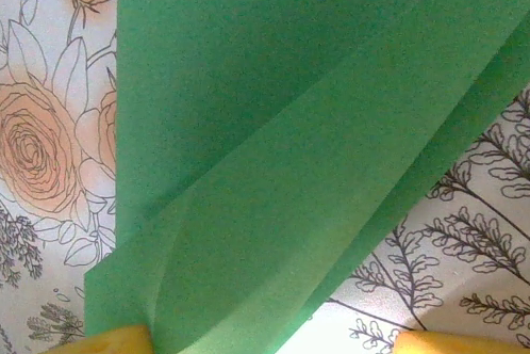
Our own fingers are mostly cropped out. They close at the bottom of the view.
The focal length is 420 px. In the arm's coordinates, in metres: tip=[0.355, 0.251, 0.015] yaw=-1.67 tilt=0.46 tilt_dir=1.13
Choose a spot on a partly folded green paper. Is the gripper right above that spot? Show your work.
Partly folded green paper: pixel (285, 197)
Where the gripper would land: (287, 338)
Offset right in the picture ≈ 0.002 m
Offset up in the picture ≈ 0.035 m
Picture right, in the arm's axes = (cos(yaw), sin(yaw)) = (cos(-1.67), sin(-1.67)) = (-0.099, -0.995)
Picture up, in the arm's axes = (-sin(yaw), cos(yaw)) = (0.995, -0.099)
Move = offset right × picture right + offset up × picture up = 0.002 × (-0.099, -0.995) + 0.035 × (0.995, -0.099) = (0.035, -0.005) m
Target = tip + move = (0.355, 0.251) + (0.035, -0.005) = (0.390, 0.246) m
Distance to move = √(0.035² + (-0.005)²) = 0.035 m
Lined up (within 0.02 m)? 0.035 ≥ 0.02, so no
